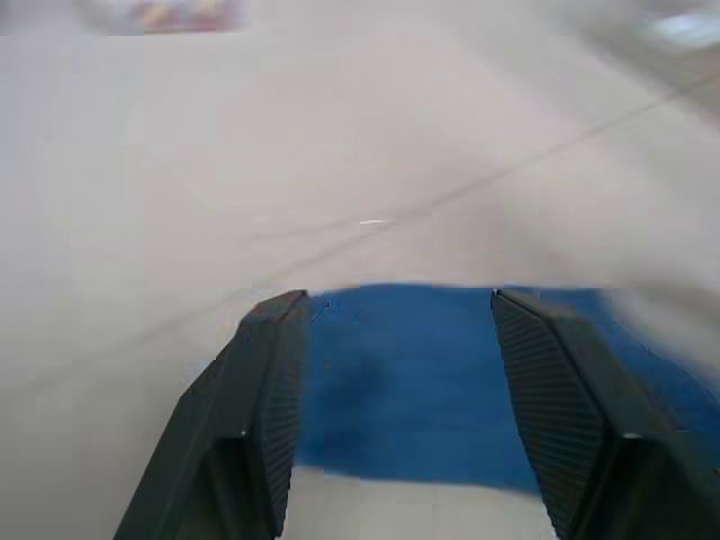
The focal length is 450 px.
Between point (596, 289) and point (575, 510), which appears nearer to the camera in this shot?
point (575, 510)

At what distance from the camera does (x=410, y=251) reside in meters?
0.194

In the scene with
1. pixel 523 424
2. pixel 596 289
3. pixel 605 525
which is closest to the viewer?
pixel 605 525

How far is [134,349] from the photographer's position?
5.99 inches

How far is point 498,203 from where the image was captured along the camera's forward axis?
0.723 feet

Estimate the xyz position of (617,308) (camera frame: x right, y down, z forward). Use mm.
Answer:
(107, 16, 183)

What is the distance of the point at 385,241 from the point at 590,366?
13.7 centimetres

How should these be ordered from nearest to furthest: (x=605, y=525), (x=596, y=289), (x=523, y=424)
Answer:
(x=605, y=525) → (x=523, y=424) → (x=596, y=289)

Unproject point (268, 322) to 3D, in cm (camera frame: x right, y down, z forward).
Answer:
(-1.6, 0.9, 7.7)

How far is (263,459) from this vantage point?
0.205 ft

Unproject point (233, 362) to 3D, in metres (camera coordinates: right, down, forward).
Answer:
(-0.020, 0.014, 0.070)

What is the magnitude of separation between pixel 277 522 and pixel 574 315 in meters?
0.060

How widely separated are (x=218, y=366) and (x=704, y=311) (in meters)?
0.207

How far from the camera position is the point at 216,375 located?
0.223 feet

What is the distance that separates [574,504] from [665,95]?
1.136 feet

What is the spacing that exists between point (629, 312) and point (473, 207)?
0.082m

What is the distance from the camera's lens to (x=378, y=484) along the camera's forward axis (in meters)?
0.124

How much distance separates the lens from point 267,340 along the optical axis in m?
0.072

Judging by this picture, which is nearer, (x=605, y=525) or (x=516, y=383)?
(x=605, y=525)

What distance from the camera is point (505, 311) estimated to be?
9.6 centimetres

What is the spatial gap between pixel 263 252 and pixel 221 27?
0.681ft

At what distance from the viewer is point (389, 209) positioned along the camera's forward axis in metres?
0.210

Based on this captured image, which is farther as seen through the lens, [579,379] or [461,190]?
[461,190]
